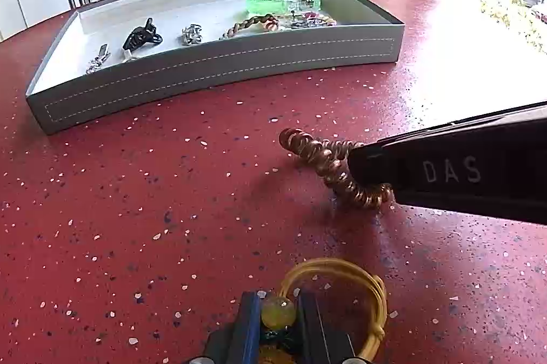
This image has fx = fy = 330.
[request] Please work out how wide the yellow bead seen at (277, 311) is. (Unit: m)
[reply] 0.011m
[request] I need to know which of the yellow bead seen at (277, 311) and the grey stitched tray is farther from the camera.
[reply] the grey stitched tray
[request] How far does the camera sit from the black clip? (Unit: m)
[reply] 0.244m
